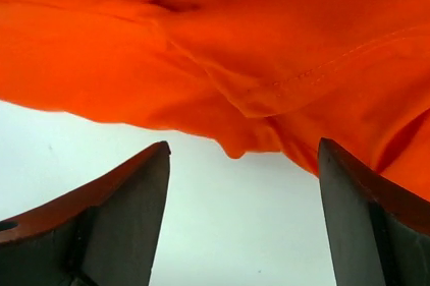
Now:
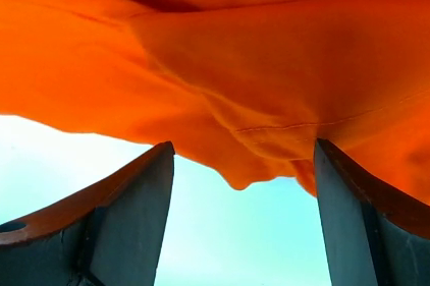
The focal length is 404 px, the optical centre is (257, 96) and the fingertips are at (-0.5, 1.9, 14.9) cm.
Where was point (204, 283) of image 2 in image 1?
[203, 275]
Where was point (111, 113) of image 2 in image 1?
[136, 102]
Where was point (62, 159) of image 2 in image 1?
[90, 151]
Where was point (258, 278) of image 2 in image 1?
[252, 264]
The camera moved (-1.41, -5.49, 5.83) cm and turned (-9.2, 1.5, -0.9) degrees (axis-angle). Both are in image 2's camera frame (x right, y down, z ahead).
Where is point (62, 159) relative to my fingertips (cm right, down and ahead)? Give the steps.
Same point in image 1: (90, 151)
Lens distortion: small
With the camera's turn undone = (90, 151) rotated by (9.2, -1.5, 0.9) degrees = (79, 83)
Disparity in y = 83 - 159 = -76 px
Pixels from centre = 83 - 96 = -13 px
Depth = (focal length · move down - pixels from centre · move ahead) / disparity = (404 · (-5.49) - (-13) · 5.83) / (-76) = (-2217.96 - (-75.79)) / (-76) = -2142.17 / (-76) = 28.2 cm
Right of the camera = (x - centre x) · depth / focal length = (62 - 257) · 28.2 / 404 = -13.6 cm
Down from the camera = (y - centre y) · depth / focal length = (159 - 96) · 28.2 / 404 = 4.4 cm
From the fingertips = (right, down, depth) - fingertips = (-13.6, 4.4, 28.2) - (-0.5, 1.9, 14.9) = (-13.1, 2.5, 13.3) cm
Is that point where the fingertips would close? no
